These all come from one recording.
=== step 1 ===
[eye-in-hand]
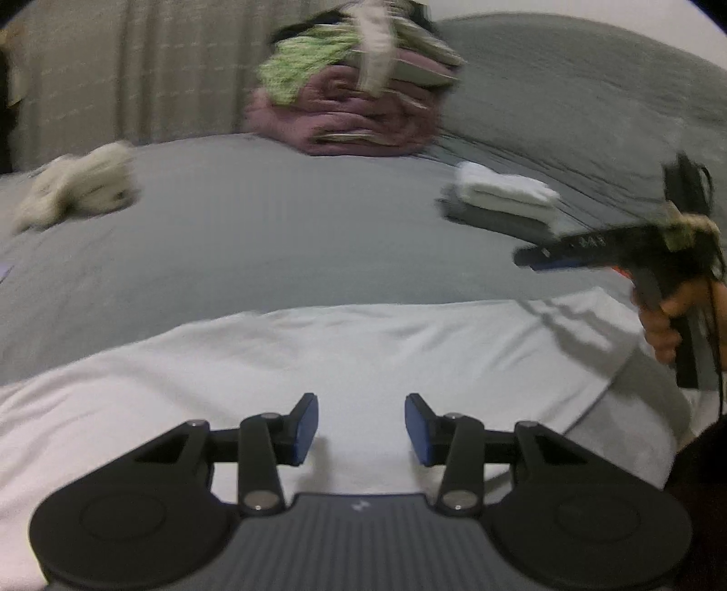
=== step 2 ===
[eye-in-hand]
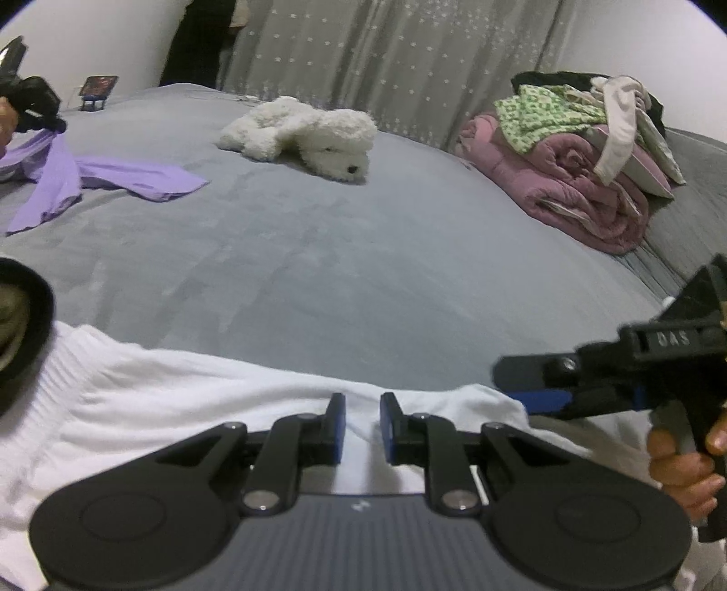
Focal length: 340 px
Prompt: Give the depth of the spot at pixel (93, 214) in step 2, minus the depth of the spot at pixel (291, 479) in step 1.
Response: 8.2cm

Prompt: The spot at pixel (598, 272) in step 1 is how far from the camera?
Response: Approx. 45.7cm

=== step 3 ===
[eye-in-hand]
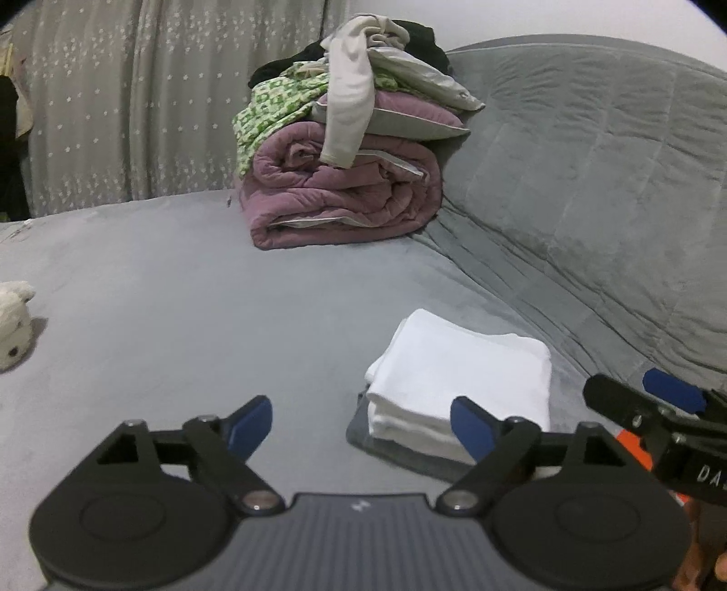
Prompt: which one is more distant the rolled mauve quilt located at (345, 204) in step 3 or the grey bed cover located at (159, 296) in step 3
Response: The rolled mauve quilt

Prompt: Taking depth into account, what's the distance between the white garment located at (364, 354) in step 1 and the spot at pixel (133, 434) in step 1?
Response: Approx. 15.8cm

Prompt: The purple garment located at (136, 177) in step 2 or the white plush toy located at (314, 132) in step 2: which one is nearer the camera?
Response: The purple garment

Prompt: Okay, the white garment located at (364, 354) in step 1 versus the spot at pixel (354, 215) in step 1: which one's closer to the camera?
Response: The white garment located at (364, 354) in step 1

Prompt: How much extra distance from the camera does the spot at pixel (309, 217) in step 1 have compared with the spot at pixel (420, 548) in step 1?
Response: Approx. 40.6cm

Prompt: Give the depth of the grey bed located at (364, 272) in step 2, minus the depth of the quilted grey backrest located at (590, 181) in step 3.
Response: -19.6cm

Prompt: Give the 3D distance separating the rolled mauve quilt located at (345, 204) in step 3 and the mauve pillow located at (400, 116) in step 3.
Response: Approx. 25.8cm

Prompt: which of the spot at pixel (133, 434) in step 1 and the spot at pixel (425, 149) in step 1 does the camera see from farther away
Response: The spot at pixel (425, 149) in step 1

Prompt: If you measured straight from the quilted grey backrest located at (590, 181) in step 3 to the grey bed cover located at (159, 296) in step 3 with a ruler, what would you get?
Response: Approx. 81.8cm

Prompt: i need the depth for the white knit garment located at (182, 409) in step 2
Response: Approx. 12.7cm

